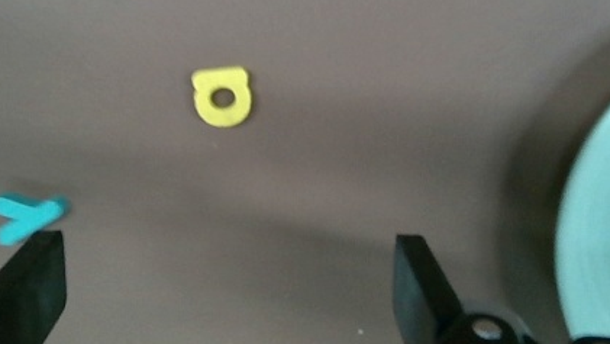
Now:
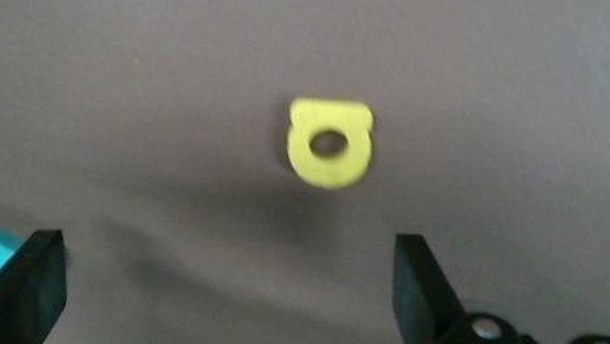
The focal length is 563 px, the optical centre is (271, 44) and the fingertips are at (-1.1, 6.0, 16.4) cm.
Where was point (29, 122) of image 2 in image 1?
[26, 120]
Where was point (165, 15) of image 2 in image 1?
[100, 32]
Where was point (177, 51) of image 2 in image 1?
[112, 54]
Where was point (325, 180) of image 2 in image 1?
[224, 121]
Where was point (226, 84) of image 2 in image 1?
[149, 70]
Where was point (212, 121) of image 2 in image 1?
[144, 96]
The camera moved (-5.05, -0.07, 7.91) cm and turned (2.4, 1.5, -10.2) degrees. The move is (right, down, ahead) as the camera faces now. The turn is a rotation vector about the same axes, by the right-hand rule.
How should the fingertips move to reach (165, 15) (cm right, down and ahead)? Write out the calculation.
In image 1: (100, 32)
Lens distortion: small
Corrected for the turn = (100, 32) rotated by (-2.4, -1.5, 10.2) degrees = (87, 24)
Disparity in x = 87 - 165 = -78 px
Pixels from centre = 87 - 271 = -184 px
Depth = (focal length * move right - pixels from centre * move ahead) / disparity = (563 * (-5.05) - (-184) * 7.91) / (-78) = (-2843.15 - (-1455.44)) / (-78) = -1387.71 / (-78) = 17.8 cm
Right of the camera = (x - centre x) * depth / focal length = (165 - 271) * 17.8 / 563 = -3.4 cm
Down from the camera = (y - centre y) * depth / focal length = (15 - 44) * 17.8 / 563 = -0.9 cm
Offset = (right, down, depth) - fingertips = (-3.4, -0.9, 17.8) - (-1.1, 6.0, 16.4) = (-2.3, -6.9, 1.4) cm
If I closed now, would that point be between the fingertips? no
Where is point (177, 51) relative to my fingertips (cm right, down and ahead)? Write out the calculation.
In image 1: (112, 54)
Lens distortion: small
Corrected for the turn = (112, 54) rotated by (-2.4, -1.5, 10.2) degrees = (95, 48)
Disparity in x = 95 - 177 = -82 px
Pixels from centre = 95 - 271 = -176 px
Depth = (focal length * move right - pixels from centre * move ahead) / disparity = (563 * (-5.05) - (-176) * 7.91) / (-82) = (-2843.15 - (-1392.16)) / (-82) = -1450.99 / (-82) = 17.7 cm
Right of the camera = (x - centre x) * depth / focal length = (177 - 271) * 17.7 / 563 = -3.0 cm
Down from the camera = (y - centre y) * depth / focal length = (51 - 44) * 17.7 / 563 = 0.2 cm
Offset = (right, down, depth) - fingertips = (-3.0, 0.2, 17.7) - (-1.1, 6.0, 16.4) = (-1.9, -5.8, 1.3) cm
If I closed now, would that point be between the fingertips? no
